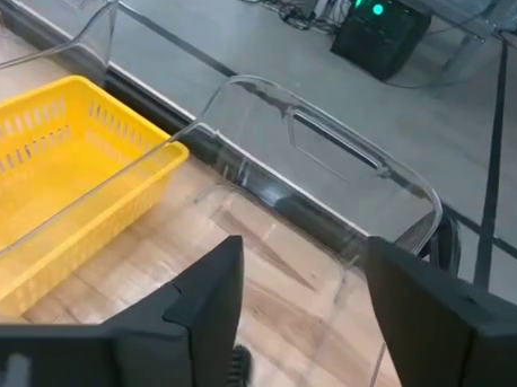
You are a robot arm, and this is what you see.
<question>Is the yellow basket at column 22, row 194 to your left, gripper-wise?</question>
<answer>yes</answer>
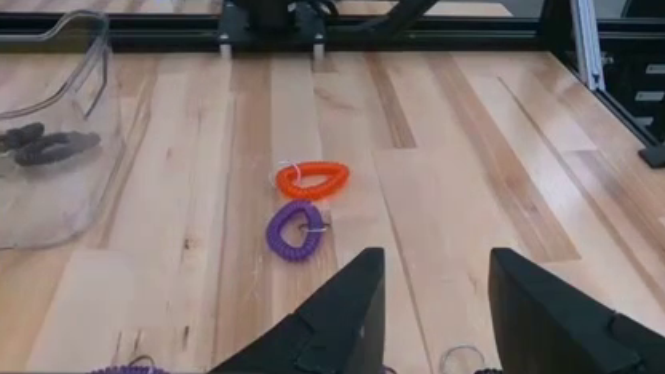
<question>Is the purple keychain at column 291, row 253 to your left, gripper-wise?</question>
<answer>yes</answer>
